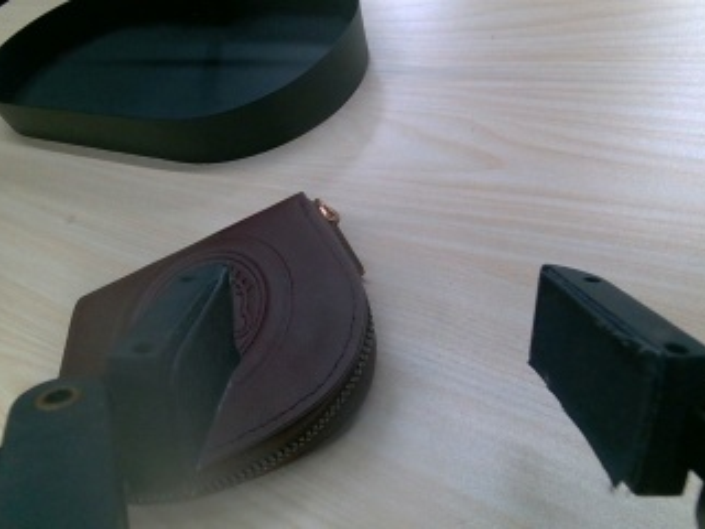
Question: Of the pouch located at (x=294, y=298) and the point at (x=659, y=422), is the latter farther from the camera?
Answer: no

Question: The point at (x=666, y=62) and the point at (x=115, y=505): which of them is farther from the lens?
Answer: the point at (x=666, y=62)

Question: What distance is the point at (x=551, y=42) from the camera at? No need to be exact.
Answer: about 25 cm

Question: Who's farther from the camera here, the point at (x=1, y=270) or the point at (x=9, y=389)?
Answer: the point at (x=1, y=270)

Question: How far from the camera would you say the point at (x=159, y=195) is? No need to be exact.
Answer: about 25 cm

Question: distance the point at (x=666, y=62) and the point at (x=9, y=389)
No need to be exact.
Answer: about 32 cm

